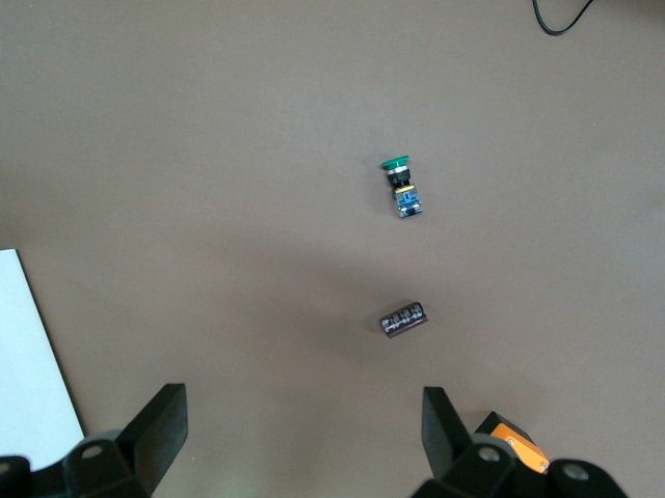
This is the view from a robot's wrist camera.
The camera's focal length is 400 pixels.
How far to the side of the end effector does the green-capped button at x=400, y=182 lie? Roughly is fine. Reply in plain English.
Centering the tool tip on the green-capped button at x=400, y=182 calls for a sideways translation of 10 cm right.
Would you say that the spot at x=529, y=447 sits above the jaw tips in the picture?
No.
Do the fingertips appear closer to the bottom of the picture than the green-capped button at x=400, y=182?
Yes.
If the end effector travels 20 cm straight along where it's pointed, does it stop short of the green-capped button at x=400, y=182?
yes
